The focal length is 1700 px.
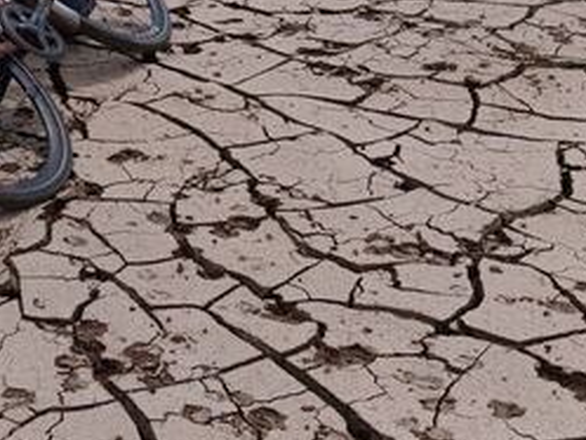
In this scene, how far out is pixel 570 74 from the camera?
3873 mm

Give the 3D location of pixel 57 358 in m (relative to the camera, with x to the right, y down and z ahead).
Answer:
(-0.37, 0.22, 2.70)

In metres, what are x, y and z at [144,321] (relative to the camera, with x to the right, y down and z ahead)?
(-0.25, 0.17, 2.82)

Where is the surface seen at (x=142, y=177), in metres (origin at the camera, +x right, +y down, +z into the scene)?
(-0.29, -0.08, 3.30)

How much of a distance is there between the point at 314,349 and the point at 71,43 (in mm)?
1375

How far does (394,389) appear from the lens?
2.67 metres

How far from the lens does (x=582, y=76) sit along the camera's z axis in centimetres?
386

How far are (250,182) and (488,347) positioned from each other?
714mm

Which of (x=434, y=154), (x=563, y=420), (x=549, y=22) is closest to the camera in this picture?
(x=563, y=420)

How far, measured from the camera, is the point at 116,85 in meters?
3.69

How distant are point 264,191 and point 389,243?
0.30 m

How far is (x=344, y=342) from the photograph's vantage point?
2792mm

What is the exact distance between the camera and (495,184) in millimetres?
3343

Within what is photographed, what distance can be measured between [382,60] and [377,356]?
129cm

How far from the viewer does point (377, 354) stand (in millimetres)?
2761

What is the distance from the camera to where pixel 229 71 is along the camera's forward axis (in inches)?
149

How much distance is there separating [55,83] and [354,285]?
1037mm

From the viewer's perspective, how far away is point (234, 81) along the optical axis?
375 cm

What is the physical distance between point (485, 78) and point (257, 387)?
139 centimetres

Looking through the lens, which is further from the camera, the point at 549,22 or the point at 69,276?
the point at 549,22

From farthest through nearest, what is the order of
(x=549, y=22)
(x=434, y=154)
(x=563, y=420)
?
(x=549, y=22) → (x=434, y=154) → (x=563, y=420)

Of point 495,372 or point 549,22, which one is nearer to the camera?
point 495,372
